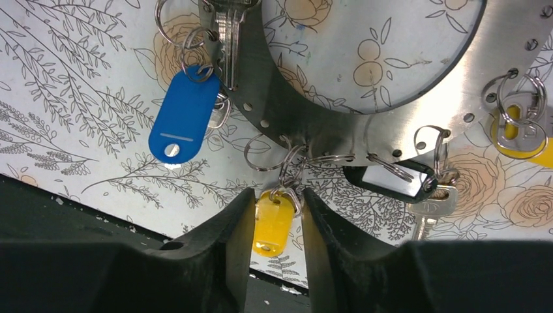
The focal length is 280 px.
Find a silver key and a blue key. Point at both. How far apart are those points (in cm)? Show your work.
Silver key: pixel (432, 208), depth ≈ 15.1 cm
Blue key: pixel (179, 128), depth ≈ 11.7 cm
Offset across the image ≈ 13.0 cm
Depth offset = 15.1 − 11.7 = 3.4 cm
Distance = √(offset across the image² + depth offset²) = √(13.0² + 3.4²) = 13.4 cm
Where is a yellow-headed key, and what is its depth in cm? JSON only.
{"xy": [273, 210], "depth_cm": 15.9}
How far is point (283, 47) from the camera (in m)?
0.125
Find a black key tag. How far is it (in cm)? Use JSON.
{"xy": [371, 177], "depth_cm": 14.6}
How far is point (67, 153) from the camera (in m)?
0.163
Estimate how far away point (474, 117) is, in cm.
12.8
